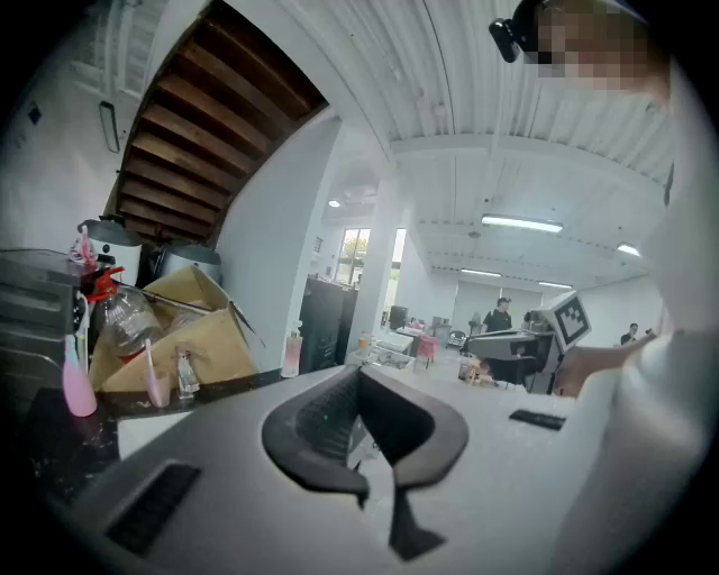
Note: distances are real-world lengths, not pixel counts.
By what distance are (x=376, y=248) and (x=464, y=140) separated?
4.636 feet

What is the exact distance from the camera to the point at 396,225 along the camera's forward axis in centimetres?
183.9

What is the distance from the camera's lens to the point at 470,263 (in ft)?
15.446

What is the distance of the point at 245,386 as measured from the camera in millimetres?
510

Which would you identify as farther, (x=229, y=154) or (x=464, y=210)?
(x=464, y=210)

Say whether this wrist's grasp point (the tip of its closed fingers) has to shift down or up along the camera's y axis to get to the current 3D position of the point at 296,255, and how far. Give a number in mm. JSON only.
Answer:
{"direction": "up", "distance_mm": 240}

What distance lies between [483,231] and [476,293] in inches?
126.45

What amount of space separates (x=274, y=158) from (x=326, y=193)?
110.7 cm

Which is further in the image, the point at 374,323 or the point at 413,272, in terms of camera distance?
the point at 413,272

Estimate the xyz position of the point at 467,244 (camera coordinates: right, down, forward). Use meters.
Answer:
(2.795, -1.029, 3.839)

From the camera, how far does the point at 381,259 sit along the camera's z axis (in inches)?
68.73

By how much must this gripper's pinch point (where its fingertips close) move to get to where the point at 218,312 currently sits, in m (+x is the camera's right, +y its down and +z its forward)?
(-0.448, 0.036, 0.331)

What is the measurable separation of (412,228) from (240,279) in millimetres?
3237

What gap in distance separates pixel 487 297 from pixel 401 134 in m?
5.722

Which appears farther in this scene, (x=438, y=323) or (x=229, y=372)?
(x=438, y=323)

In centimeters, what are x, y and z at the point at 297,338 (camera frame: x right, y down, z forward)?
(-26.7, 23.6, 69.4)

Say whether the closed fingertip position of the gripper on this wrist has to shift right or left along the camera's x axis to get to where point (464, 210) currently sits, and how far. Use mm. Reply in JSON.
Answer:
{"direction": "right", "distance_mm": 1816}

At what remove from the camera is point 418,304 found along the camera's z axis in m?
5.748

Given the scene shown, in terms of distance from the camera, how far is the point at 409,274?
227.41 inches

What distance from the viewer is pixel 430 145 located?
1311mm

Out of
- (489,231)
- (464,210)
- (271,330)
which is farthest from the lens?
(489,231)

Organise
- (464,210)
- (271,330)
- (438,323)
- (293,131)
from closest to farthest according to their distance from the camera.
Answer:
(271,330), (293,131), (464,210), (438,323)

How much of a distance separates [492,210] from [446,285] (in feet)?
12.151

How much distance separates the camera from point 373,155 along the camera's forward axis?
1.501 metres

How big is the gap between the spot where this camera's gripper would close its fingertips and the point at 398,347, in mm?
1932

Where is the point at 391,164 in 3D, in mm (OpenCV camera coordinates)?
(363, -1323, 1621)

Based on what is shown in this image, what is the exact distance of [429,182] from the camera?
209.2 cm
